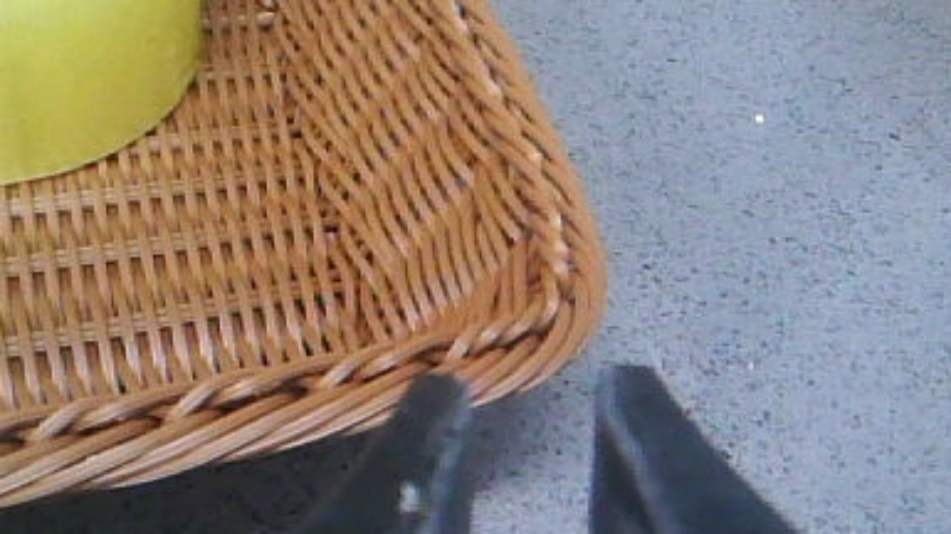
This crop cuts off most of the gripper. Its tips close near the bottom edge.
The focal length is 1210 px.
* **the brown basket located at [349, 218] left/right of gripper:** Left.
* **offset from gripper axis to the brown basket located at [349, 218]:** 4 centimeters to the left, then 4 centimeters down.
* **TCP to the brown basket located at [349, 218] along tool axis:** 18 centimeters.
